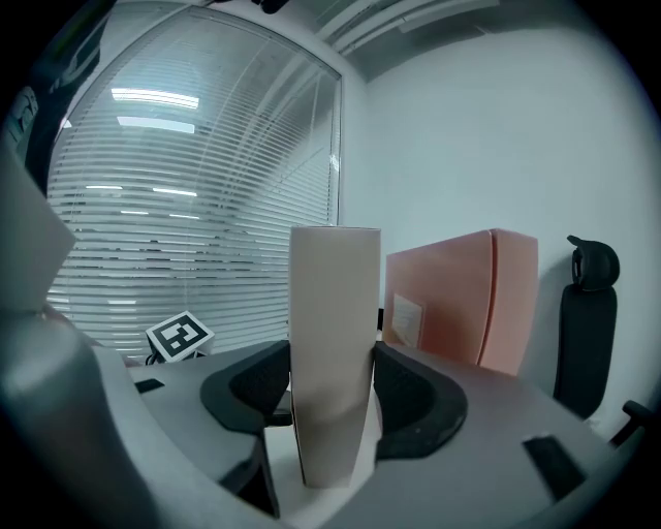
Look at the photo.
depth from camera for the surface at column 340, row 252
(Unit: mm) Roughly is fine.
It's 84 mm away.
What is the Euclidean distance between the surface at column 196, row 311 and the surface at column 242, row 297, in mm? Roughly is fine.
Close to 142 mm.
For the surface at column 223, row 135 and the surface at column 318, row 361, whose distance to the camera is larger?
The surface at column 223, row 135 is more distant.
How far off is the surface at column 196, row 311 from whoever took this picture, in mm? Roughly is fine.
348 mm from the camera.
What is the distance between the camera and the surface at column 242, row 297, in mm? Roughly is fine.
Close to 448 mm.
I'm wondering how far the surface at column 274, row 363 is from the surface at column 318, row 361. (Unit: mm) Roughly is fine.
I'd say 26 mm.
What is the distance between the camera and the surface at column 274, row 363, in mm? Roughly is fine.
It's roughly 69 mm from the lens.
